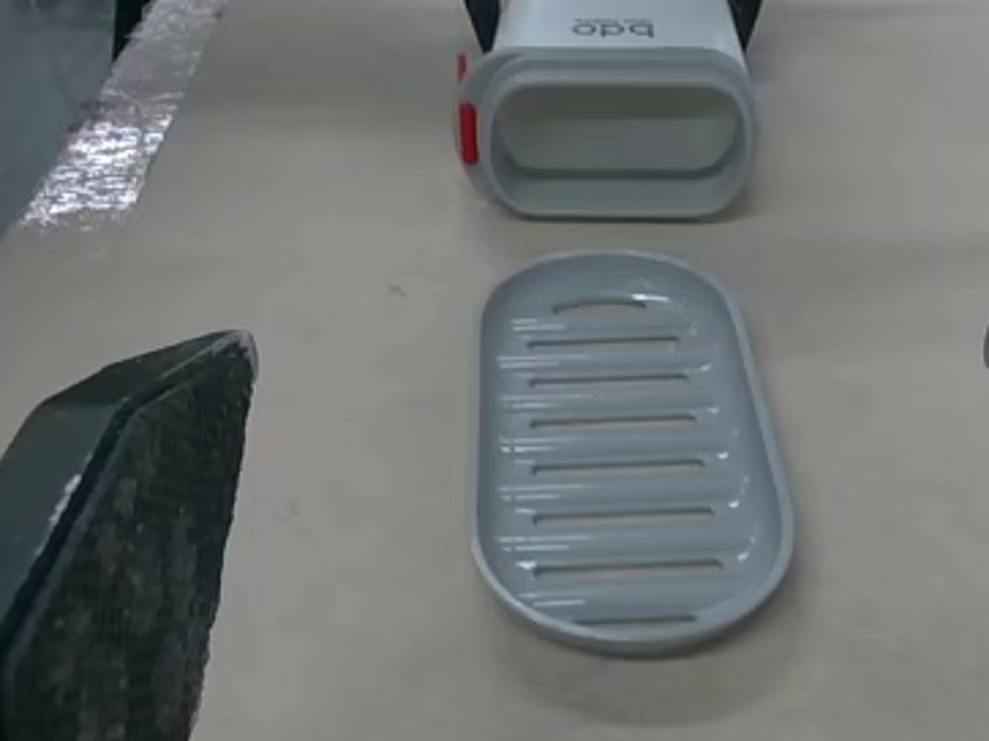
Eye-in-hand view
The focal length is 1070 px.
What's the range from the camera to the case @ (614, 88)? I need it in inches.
About 9.6 inches
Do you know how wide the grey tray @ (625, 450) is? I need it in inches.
About 2.2 inches
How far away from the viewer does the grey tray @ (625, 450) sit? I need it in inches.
About 7.8 inches
